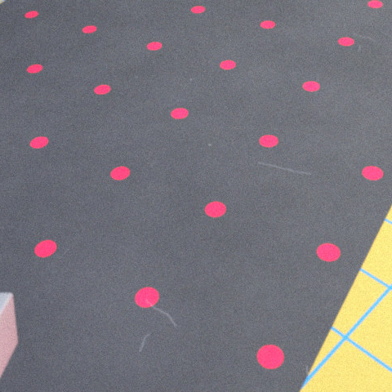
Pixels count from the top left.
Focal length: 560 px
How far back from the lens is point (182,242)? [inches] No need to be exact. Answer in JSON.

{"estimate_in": 9}

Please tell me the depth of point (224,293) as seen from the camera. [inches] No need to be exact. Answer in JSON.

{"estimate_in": 8}

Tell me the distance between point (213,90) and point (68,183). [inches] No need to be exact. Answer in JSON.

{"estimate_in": 4}

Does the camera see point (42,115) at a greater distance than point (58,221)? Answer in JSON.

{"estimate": true}

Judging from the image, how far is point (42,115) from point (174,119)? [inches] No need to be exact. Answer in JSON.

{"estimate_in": 3}

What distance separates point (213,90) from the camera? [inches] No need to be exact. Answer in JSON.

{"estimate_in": 12}

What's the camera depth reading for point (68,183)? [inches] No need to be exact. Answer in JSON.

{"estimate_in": 10}

